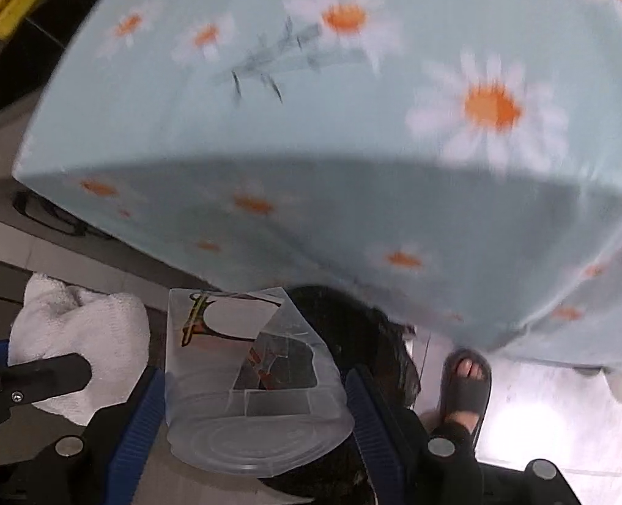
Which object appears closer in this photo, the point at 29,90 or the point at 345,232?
the point at 345,232

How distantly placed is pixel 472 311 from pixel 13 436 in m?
0.980

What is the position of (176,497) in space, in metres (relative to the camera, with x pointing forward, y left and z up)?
(0.970, 0.411, -0.793)

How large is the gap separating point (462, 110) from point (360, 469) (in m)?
0.407

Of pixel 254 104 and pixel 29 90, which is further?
pixel 29 90

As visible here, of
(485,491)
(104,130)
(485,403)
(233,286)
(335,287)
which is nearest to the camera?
(485,491)

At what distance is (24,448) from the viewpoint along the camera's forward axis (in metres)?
0.636

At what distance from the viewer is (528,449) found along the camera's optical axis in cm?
73.9

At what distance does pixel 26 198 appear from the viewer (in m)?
0.349

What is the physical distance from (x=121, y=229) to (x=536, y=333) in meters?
0.390

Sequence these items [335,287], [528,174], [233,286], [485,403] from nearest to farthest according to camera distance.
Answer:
[528,174]
[335,287]
[233,286]
[485,403]

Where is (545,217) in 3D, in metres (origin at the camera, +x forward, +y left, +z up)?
(0.120, -0.088, 0.015)

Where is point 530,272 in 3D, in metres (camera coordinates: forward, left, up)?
(0.176, -0.118, -0.008)

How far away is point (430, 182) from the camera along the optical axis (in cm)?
12.7

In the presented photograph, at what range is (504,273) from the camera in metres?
0.190

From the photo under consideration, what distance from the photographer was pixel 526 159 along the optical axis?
0.101m

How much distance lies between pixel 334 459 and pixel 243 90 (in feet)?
1.467

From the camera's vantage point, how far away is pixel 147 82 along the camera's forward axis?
0.175 m

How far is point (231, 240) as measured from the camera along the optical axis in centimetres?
29.3

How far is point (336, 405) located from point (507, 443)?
92.6 centimetres

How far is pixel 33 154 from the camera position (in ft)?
0.671

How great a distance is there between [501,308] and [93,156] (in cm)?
29.4

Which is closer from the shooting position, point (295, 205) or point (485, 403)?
point (295, 205)
